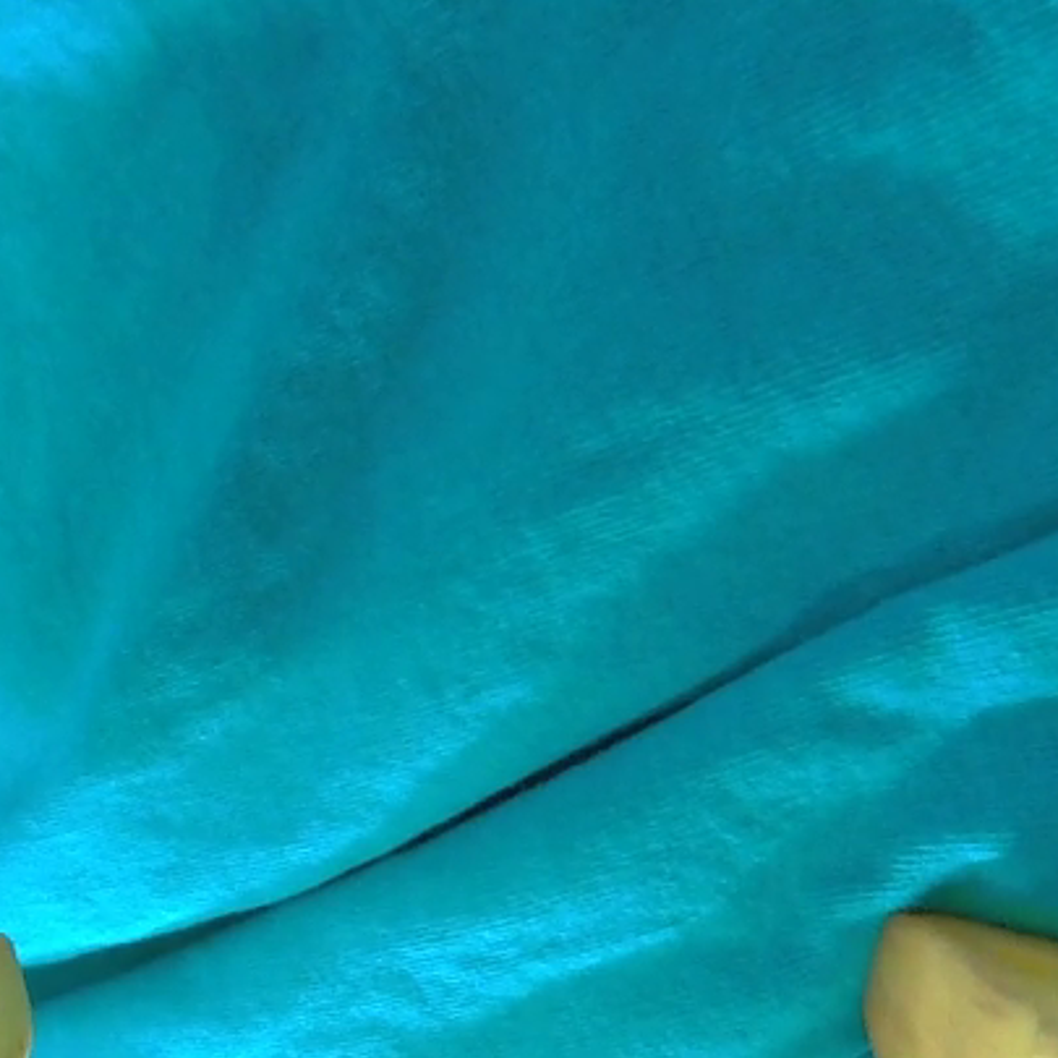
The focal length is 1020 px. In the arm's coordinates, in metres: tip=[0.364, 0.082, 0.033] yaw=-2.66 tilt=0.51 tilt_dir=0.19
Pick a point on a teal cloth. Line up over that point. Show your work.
Teal cloth: pixel (223, 421)
Spot straight below the gripper: (513, 890)
Gap right in the image ≈ -0.032 m
Gap up in the image ≈ 0.047 m
Image right, in the arm's axes = (cos(yaw), sin(yaw)) = (cos(-2.66), sin(-2.66)) = (-0.886, -0.463)
Image up, in the arm's axes = (-sin(yaw), cos(yaw)) = (0.463, -0.886)
Move = gap right * image right + gap up * image up = -0.032 * (-0.886, -0.463) + 0.047 * (0.463, -0.886) = (0.050, -0.027) m
New position = tip + move = (0.364, 0.082) + (0.050, -0.027) = (0.414, 0.055) m
Distance to move = sqrt(0.050^2 + (-0.027)^2) = 0.057 m
Lined up already (within 0.02 m)? 0.057 >= 0.02, so no
